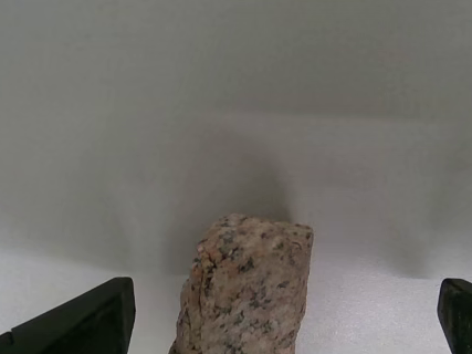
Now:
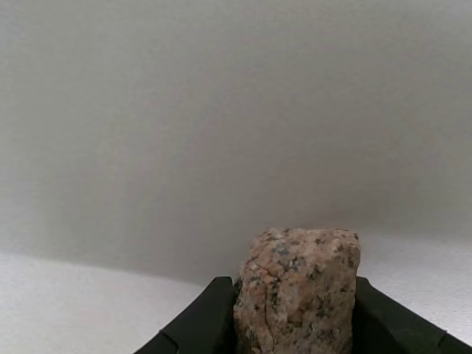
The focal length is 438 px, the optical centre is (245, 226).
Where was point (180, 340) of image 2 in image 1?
on the gripper
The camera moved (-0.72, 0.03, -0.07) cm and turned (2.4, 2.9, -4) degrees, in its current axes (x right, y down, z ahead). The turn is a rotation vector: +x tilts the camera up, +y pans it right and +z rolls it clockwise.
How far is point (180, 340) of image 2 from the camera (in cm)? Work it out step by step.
Same point in image 1: it moves with the camera, so can't triangulate
Estimated depth ≈ 7.2 cm
